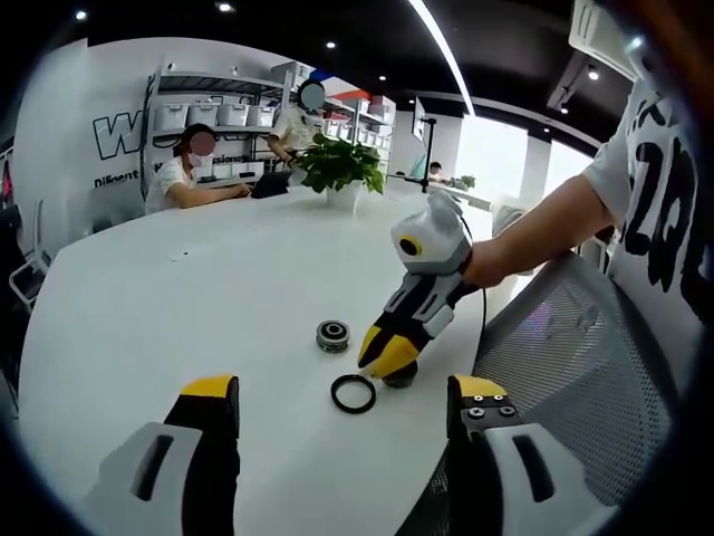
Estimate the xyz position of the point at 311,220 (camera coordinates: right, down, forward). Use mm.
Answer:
(-132, -165, 747)

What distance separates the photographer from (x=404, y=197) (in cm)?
142.6

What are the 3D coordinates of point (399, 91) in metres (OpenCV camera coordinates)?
(0.993, -3.785, 3.838)

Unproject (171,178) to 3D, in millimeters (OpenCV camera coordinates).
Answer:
(-820, -423, 776)

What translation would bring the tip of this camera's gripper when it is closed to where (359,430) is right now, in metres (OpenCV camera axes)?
(0.003, 0.090, 0.071)

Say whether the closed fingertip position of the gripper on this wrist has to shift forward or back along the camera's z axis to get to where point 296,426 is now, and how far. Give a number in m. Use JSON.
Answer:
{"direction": "forward", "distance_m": 0.066}

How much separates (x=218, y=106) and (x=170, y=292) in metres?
2.14

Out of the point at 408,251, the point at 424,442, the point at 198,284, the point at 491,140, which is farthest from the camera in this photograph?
the point at 491,140

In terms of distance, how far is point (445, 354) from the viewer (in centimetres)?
28.5

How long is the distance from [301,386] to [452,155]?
5513mm

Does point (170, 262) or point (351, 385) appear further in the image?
point (170, 262)

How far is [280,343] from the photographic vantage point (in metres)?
0.28

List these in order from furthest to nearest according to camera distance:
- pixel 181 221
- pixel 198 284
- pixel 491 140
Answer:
1. pixel 491 140
2. pixel 181 221
3. pixel 198 284

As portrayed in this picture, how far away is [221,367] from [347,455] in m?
0.17

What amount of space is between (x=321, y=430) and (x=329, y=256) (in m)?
0.38

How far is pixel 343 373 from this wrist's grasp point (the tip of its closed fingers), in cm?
14.4

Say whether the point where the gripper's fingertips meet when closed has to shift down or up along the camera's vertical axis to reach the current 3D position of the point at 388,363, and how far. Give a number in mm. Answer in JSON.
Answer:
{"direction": "down", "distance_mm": 28}

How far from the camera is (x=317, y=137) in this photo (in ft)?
2.69

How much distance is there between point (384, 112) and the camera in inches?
142.36

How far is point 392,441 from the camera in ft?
0.58

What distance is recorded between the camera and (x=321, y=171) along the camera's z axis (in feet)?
2.76

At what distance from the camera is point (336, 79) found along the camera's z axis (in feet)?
10.14

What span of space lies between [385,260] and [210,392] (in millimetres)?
474

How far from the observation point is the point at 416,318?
225 mm

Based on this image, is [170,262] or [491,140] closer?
[170,262]

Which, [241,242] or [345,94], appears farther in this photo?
[345,94]

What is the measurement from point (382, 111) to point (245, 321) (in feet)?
14.85
